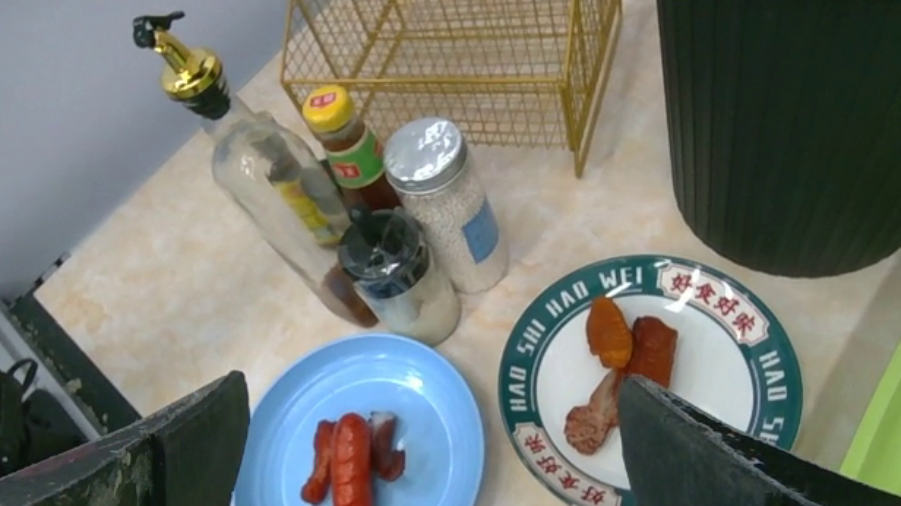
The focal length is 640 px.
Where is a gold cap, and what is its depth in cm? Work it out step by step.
Pixel: (329, 108)
Opposite edges: (303, 117), (351, 101)
Apparent span = sqrt((351 - 303)**2 + (117 - 101)**2) = 51 px
True span ~ 3.3 cm
Depth = focal length * true span / apparent span = 640 * 3.3 / 51 = 41.4 cm
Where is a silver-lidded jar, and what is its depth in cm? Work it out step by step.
Pixel: (440, 192)
Opposite edges: (416, 218), (484, 191)
Apparent span = sqrt((484 - 416)**2 + (218 - 191)**2) = 73 px
True span ~ 5.3 cm
Depth = focal length * true span / apparent span = 640 * 5.3 / 73 = 46.5 cm
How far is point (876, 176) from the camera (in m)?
0.349
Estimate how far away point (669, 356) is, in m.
0.436
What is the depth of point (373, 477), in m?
0.468
